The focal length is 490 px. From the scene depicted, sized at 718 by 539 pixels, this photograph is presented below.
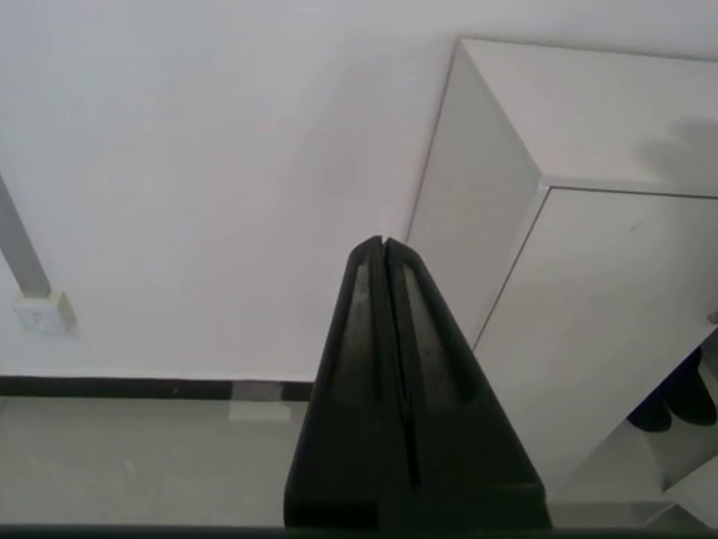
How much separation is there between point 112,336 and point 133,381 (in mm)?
127

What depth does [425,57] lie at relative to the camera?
0.54m

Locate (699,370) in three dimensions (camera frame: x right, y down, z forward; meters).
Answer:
(0.529, 0.158, 0.772)

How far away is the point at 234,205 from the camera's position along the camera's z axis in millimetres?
652

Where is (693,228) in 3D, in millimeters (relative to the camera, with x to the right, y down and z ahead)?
(244, -30, 363)

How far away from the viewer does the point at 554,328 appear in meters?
0.43

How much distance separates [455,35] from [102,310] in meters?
0.65

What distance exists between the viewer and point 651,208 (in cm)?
34.8

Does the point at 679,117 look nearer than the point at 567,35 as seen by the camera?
Yes

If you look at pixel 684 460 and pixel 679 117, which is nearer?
pixel 679 117

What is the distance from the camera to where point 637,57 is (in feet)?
1.65

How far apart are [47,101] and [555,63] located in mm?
545

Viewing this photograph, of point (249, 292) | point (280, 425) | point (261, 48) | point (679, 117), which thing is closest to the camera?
point (679, 117)

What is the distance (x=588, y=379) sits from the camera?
50.0 centimetres

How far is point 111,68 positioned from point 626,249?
532 millimetres

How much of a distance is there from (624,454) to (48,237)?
3.297ft

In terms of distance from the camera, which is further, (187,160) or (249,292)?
(249,292)

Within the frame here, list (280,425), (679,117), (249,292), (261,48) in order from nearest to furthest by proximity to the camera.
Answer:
(679,117) → (261,48) → (249,292) → (280,425)

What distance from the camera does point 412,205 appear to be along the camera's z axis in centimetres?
67.6

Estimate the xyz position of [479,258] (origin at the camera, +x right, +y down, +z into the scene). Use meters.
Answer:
(0.106, -0.010, 0.442)

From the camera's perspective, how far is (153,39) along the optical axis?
0.51 m

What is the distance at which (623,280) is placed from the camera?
1.297ft

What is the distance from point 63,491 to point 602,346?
0.88 meters
